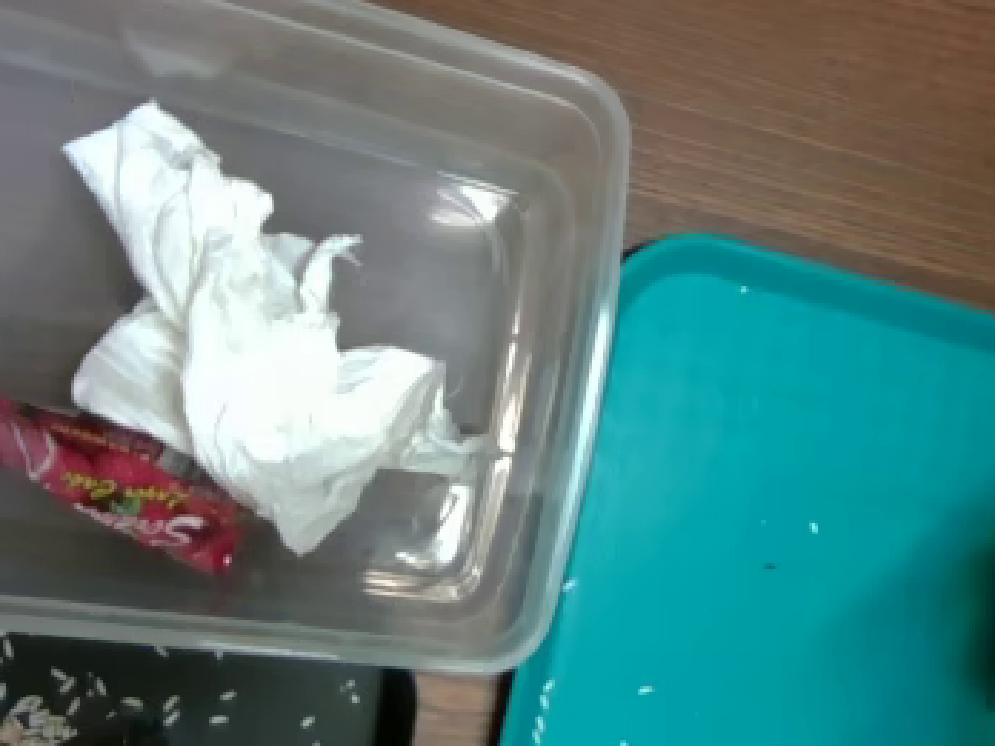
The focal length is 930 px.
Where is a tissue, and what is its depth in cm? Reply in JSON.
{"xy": [215, 367], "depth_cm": 30.0}
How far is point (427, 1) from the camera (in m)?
0.372
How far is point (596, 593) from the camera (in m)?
0.387
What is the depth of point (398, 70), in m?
0.300
